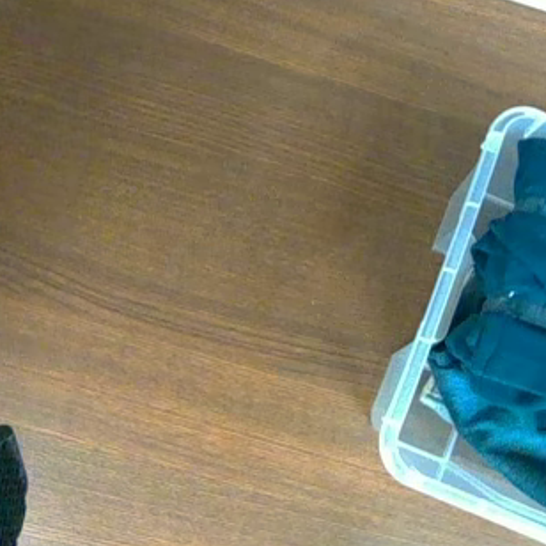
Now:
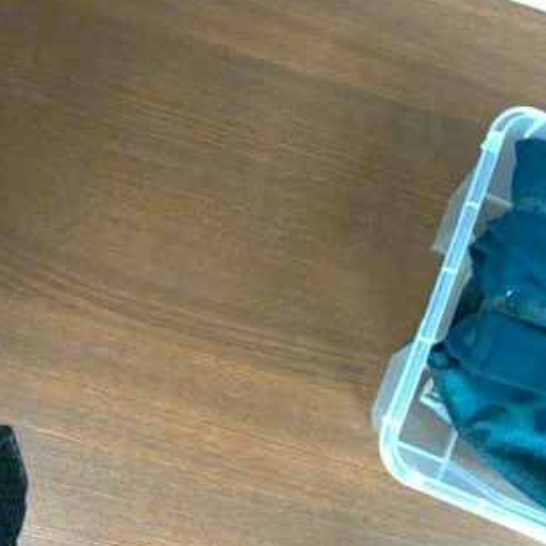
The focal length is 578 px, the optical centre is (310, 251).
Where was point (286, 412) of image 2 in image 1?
[286, 412]
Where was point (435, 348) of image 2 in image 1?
[435, 348]
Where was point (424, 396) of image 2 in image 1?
[424, 396]
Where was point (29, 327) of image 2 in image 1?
[28, 327]
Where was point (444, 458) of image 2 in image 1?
[443, 458]
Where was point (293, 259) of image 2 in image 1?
[293, 259]
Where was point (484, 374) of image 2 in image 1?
[486, 375]
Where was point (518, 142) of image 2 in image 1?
[520, 142]
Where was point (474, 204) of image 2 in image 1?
[474, 204]
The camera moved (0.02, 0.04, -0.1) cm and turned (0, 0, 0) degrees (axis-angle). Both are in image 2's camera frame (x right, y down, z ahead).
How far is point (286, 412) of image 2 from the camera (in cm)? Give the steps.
Same point in image 1: (286, 412)
Lens distortion: small
Corrected for the turn = (286, 412) rotated by (0, 0, 0) degrees = (286, 412)
Disparity in x = 286 - 286 = 0 px, too small to triangulate
Estimated depth ~ 49.0 cm
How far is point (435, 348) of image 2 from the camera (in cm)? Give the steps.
Same point in image 1: (435, 348)
Lens distortion: small
Corrected for the turn = (435, 348) rotated by (0, 0, 0) degrees = (435, 348)
Disparity in x = 435 - 435 = 0 px, too small to triangulate
Estimated depth ~ 41.7 cm
